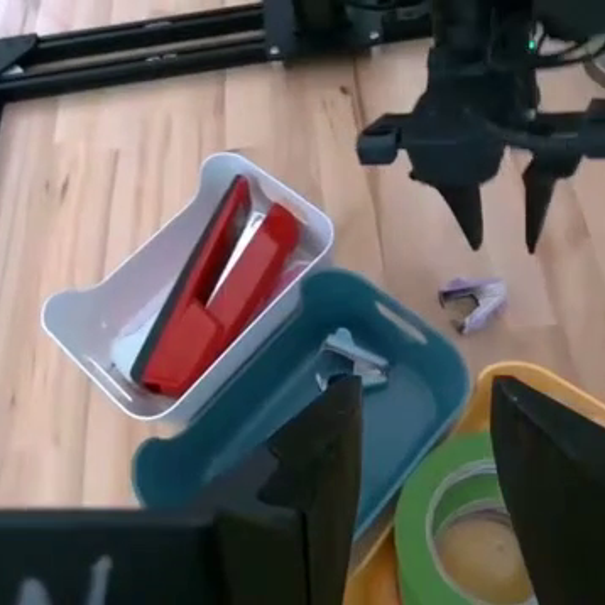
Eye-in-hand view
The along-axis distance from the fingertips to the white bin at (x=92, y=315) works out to 30 cm.
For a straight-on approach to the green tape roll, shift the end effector 3 cm to the right and 17 cm down.
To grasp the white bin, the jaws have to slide left.
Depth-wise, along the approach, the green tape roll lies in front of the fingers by 18 cm.
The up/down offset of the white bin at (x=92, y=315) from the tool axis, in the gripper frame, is 9 cm down.
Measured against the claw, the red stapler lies left.
